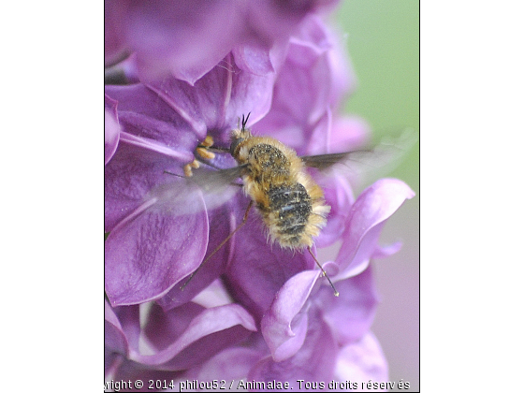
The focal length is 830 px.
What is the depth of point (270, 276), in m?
0.08
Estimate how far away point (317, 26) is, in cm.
8.2
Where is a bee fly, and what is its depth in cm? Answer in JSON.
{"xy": [275, 185], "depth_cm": 7.4}
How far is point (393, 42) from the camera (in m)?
0.08
